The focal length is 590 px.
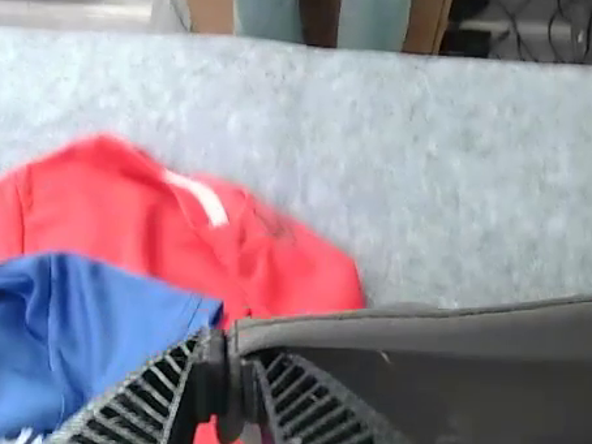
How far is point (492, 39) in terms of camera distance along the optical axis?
121.8cm

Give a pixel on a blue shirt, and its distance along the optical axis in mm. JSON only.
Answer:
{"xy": [11, 350], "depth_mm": 279}

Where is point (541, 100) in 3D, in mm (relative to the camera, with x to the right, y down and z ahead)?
(151, -75, 376)

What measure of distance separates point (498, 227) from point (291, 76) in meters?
0.163

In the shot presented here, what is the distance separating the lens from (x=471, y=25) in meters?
1.240

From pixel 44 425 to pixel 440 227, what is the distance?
0.232 meters

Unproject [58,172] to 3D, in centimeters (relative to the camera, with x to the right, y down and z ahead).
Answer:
(-14.6, -3.0, 35.9)

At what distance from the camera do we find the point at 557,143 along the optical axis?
1.186ft

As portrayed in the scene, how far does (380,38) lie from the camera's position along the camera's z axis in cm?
93.8

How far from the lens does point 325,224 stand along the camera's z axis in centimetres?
34.7

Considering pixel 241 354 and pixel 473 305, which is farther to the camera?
pixel 473 305

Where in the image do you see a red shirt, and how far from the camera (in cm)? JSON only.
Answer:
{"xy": [180, 235], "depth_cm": 33.4}

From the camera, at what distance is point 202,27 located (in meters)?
1.204

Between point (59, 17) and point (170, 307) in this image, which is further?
point (59, 17)

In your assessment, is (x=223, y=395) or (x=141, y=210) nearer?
(x=223, y=395)

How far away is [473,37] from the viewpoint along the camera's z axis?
1.222 m

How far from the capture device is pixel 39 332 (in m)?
0.292

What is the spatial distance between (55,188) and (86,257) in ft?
0.216

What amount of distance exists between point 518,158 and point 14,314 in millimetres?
295
